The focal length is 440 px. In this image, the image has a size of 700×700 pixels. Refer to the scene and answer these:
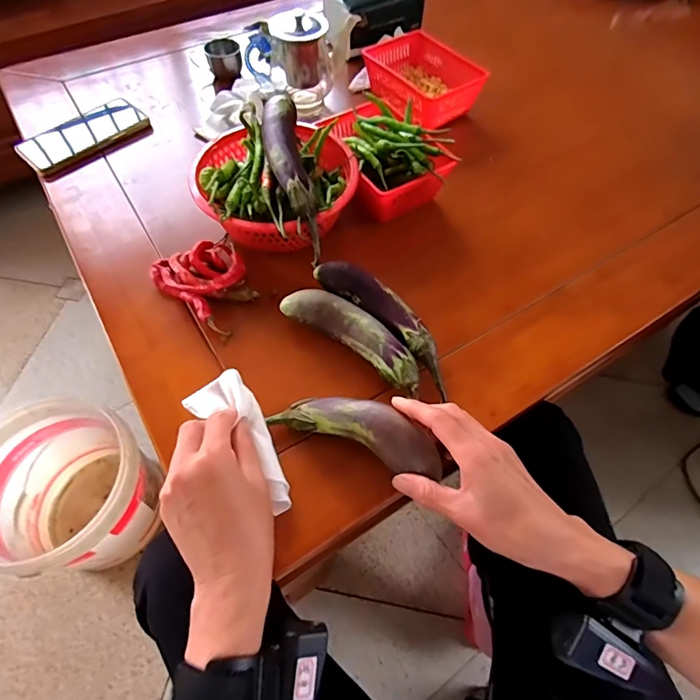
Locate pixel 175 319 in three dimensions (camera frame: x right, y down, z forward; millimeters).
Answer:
(-184, -32, 466)

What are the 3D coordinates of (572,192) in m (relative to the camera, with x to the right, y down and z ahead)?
(0.293, -0.207, 0.581)

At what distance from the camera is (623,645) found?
295 mm

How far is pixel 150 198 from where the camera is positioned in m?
0.565

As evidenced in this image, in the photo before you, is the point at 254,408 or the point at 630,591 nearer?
the point at 630,591

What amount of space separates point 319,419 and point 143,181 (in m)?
0.425

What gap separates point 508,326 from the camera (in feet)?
1.517

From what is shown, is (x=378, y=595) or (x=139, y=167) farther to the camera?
(x=378, y=595)

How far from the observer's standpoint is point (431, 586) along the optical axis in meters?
0.824

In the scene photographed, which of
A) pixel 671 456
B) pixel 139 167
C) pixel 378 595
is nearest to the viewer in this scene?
pixel 139 167

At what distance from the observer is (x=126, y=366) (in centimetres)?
43.1

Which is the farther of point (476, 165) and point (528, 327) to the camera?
point (476, 165)

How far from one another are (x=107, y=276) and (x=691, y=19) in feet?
3.884

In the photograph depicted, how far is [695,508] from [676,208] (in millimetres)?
668

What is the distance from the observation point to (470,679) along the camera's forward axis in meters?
0.757

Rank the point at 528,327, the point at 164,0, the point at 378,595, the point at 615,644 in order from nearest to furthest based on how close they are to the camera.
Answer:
the point at 615,644, the point at 528,327, the point at 378,595, the point at 164,0

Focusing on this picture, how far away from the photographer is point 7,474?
2.523ft

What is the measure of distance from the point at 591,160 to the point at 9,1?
5.009ft

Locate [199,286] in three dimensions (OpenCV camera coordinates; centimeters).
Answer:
(-15.6, -6.6, 45.7)

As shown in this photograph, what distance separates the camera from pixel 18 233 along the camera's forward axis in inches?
51.23

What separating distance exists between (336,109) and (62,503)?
2.973 ft

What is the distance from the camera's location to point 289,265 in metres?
0.500

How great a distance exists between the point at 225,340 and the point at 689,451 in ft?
3.410
